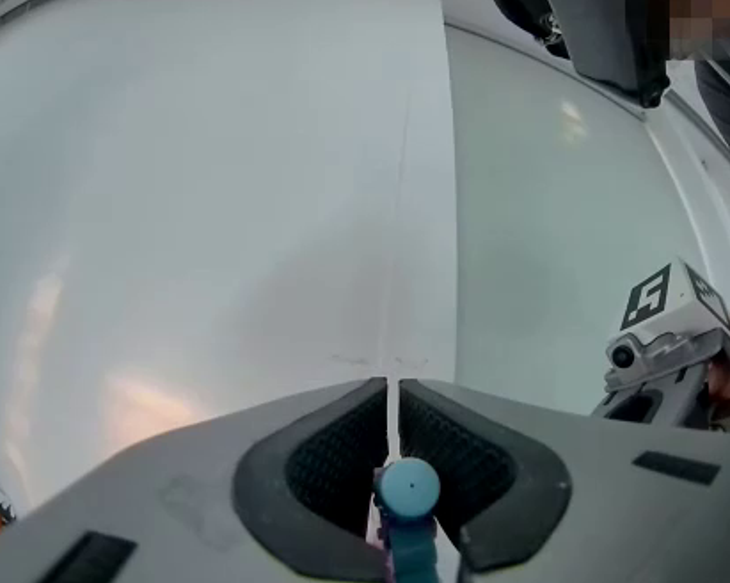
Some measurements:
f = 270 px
the point at 567,272 camera depth:
58.6 centimeters.
the point at 533,311 depth estimate:
54.7 centimeters.
the point at 476,288 z distance from camera:
54.5 centimeters.
the point at 137,260 range from camera:
30.4 centimeters.
farther item, the point at 453,25 vs the point at 336,89:
The point at 453,25.
Euclidean the point at 533,311–the point at 137,260:
73.4 centimeters.
